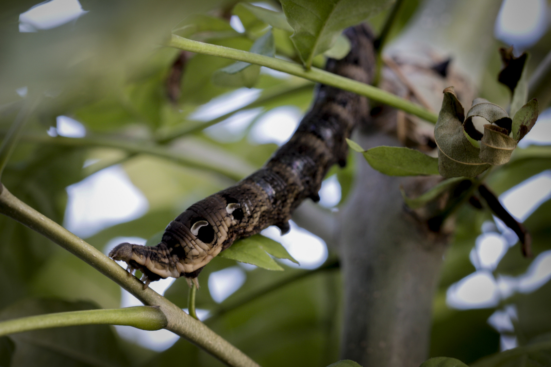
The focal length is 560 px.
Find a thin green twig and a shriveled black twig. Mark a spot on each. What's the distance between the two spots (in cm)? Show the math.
Thin green twig: at (305, 74), depth ≈ 11.5 cm
Shriveled black twig: at (507, 219), depth ≈ 13.0 cm
Difference in the image plane ≈ 5.7 cm
Depth difference = 13.0 - 11.5 = 1.5 cm
Total distance = sqrt(difference in the image plane^2 + depth difference^2) = sqrt(5.7^2 + 1.5^2) = 5.9 cm
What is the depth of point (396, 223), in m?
0.151
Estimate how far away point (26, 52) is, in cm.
7.7
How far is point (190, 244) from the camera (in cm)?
12.0
